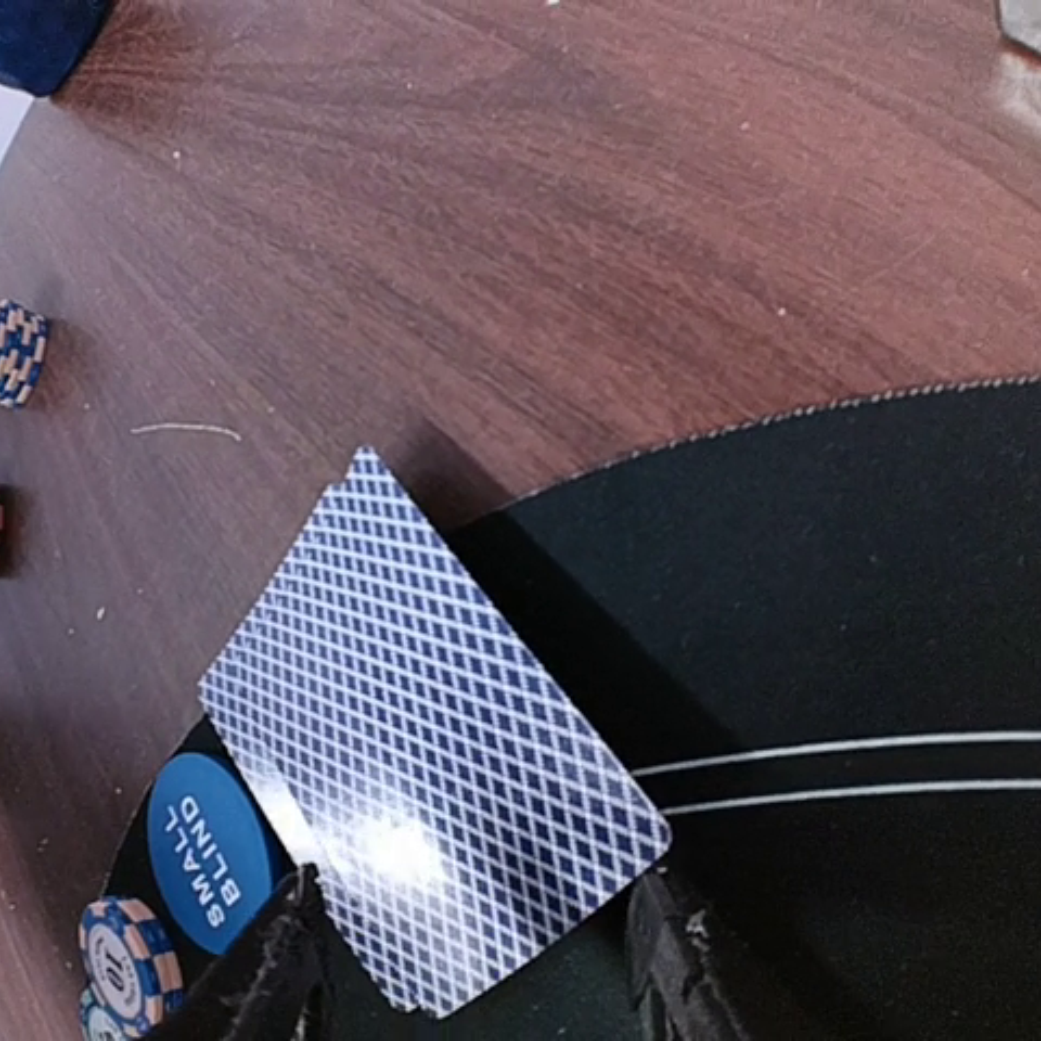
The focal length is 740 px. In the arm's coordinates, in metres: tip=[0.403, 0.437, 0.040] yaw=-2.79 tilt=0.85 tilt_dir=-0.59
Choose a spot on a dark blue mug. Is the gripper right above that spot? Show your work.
Dark blue mug: at (22, 44)
Going straight down, the gripper lands at: (521, 891)
Error right in the image ≈ -0.262 m
Error up in the image ≈ 0.346 m
Image right, in the arm's axes = (cos(yaw), sin(yaw)) = (cos(-2.79), sin(-2.79)) = (-0.939, -0.344)
Image up, in the arm's axes = (-sin(yaw), cos(yaw)) = (0.344, -0.939)
Move = error right * image right + error up * image up = -0.262 * (-0.939, -0.344) + 0.346 * (0.344, -0.939) = (0.365, -0.235) m
New position = tip + move = (0.403, 0.437) + (0.365, -0.235) = (0.768, 0.202) m
Distance to move = sqrt(0.365^2 + (-0.235)^2) = 0.434 m
Lined up (within 0.02 m)? 0.434 >= 0.02, so no
